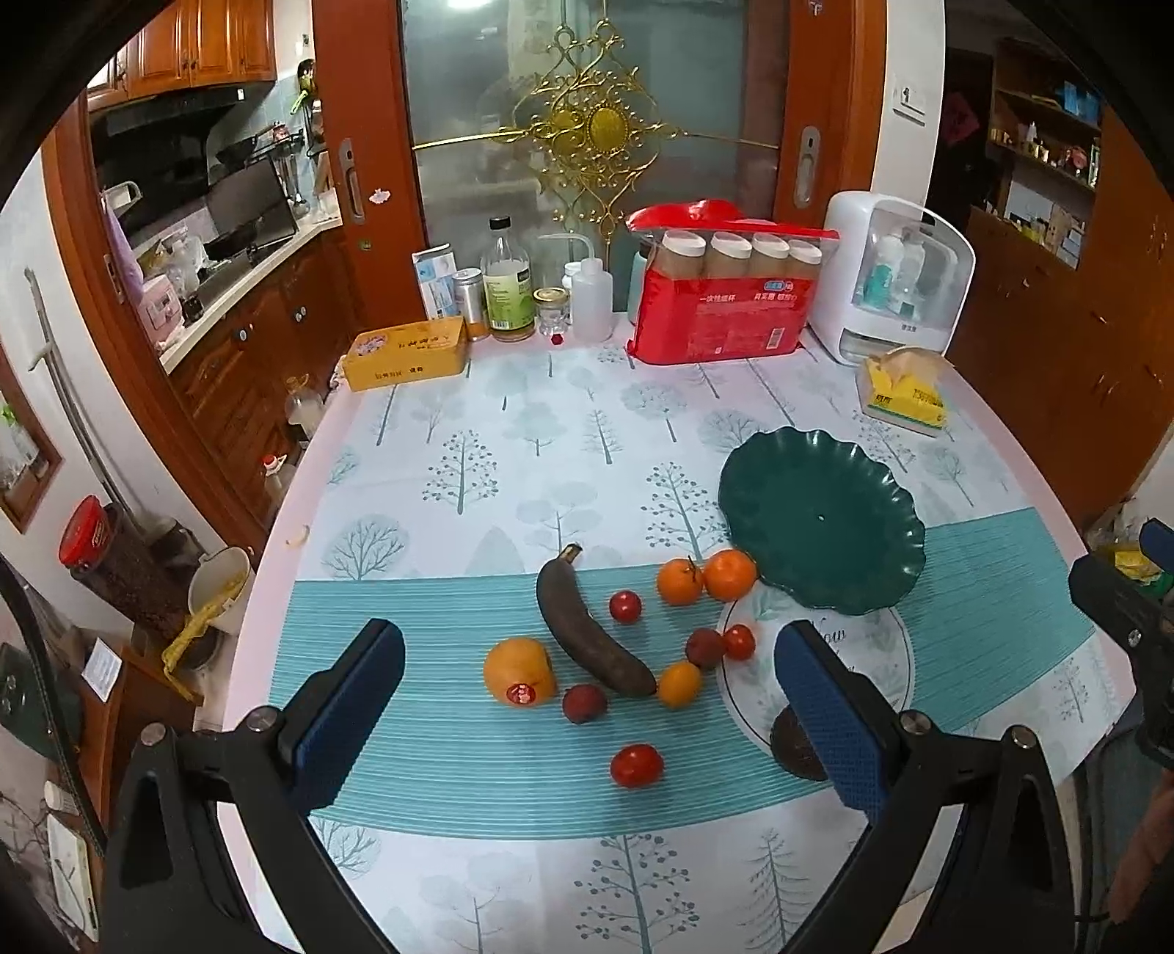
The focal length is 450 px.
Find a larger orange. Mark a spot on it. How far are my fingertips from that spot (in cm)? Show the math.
Where the fingertips would meet: pixel (583, 615), depth ≈ 13.1 cm
Larger orange: pixel (731, 574), depth ≈ 36.0 cm
Forward = object depth − fingertip depth = 36.0 − 13.1 = 22.9 cm
Right of the fingertips ≈ 12.4 cm
Down from the fingertips ≈ 3.0 cm
Straight-line distance = √(forward² + right² + down²) = √(22.9² + 12.4² + 3.0²) = 26.2 cm
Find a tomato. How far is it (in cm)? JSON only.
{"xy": [637, 766], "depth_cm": 26.7}
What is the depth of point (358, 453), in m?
0.52
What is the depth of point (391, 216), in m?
0.57
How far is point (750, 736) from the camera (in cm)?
30.0
